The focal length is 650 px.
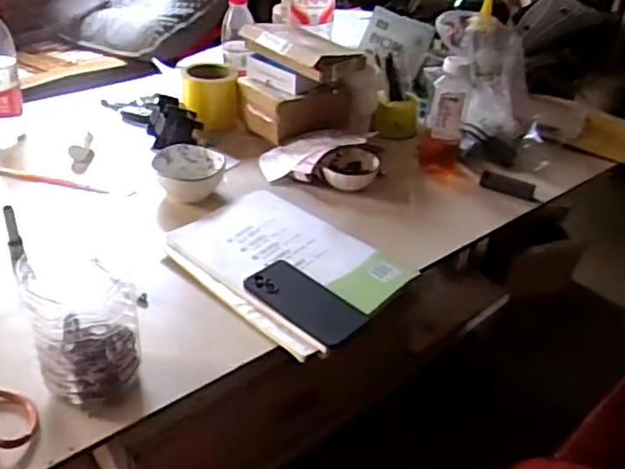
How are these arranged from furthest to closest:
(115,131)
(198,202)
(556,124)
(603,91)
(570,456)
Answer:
(603,91) → (556,124) → (115,131) → (198,202) → (570,456)

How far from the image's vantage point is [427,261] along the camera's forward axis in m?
0.90

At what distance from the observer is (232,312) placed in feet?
2.64

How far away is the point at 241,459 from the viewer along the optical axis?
0.91 metres

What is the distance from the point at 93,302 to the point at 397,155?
1.953 feet

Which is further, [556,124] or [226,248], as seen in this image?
[556,124]

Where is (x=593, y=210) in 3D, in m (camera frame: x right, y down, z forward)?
(0.712, -0.061, 1.648)

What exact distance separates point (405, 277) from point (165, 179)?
401 mm

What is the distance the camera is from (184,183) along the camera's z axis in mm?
1006

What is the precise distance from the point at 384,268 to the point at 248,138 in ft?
1.45

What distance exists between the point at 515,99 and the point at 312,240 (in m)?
0.63

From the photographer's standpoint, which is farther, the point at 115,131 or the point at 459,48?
the point at 459,48

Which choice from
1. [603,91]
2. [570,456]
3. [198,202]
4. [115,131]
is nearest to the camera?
[570,456]

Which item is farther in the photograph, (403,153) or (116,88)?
(116,88)

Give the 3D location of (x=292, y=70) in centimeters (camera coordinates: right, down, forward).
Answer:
(-3.4, -27.2, 108.2)

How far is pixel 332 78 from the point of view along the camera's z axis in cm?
109.6

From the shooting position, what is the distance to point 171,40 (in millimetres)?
1549

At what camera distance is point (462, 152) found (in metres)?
1.15

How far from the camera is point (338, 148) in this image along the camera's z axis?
1076mm

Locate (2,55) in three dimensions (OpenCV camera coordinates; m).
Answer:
(-0.501, -0.288, 1.051)

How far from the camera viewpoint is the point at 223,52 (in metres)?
1.22

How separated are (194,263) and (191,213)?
0.15m

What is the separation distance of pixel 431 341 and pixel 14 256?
781 millimetres
